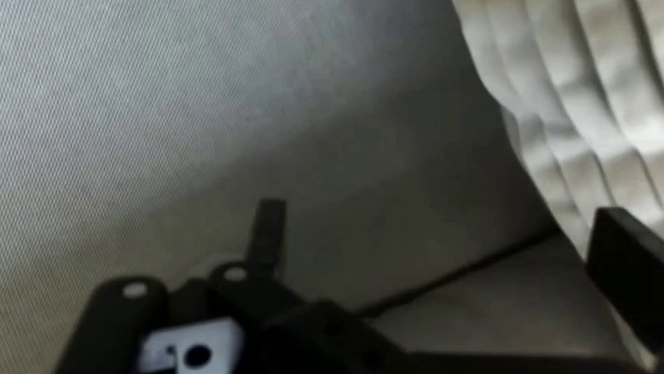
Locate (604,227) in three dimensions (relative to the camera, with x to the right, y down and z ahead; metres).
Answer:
(0.073, 0.011, 0.153)

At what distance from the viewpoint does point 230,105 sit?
0.27 metres

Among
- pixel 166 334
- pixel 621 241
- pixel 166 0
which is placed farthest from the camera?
pixel 166 0

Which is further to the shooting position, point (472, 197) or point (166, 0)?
point (472, 197)

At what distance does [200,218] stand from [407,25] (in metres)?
0.14

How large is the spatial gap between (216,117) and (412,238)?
0.13 m

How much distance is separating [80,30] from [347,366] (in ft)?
0.70

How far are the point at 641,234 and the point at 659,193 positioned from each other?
1.64 inches

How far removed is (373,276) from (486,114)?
0.360 feet

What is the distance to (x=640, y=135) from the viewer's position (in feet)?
0.54

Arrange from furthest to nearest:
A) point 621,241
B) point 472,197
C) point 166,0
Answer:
point 472,197 > point 166,0 > point 621,241

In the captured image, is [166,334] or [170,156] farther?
[170,156]

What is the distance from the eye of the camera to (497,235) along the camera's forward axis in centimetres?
32.5

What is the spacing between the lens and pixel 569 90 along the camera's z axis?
17.0cm

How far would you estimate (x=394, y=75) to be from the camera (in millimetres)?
275

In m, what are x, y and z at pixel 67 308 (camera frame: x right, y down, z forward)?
(-0.141, 0.065, 0.303)

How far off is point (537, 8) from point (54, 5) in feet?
0.62

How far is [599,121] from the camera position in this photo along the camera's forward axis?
172mm

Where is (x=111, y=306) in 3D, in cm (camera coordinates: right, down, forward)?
(-4.0, 2.1, 10.2)

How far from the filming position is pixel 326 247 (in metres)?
0.31

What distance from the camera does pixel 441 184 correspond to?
0.31 meters

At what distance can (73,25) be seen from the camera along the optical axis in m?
0.24

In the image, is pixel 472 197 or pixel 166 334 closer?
pixel 166 334
